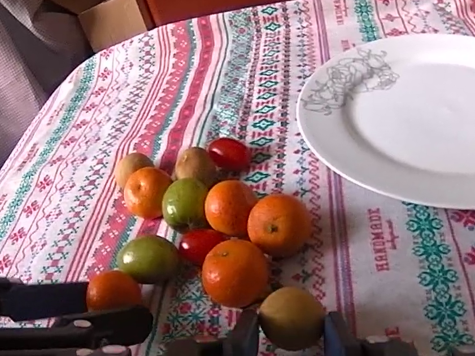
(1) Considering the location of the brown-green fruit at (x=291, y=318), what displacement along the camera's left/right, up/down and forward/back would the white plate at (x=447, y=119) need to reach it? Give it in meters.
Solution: 0.104 m to the left, then 0.100 m down, then 0.123 m back
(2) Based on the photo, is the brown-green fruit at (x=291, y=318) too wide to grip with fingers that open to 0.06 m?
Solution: No
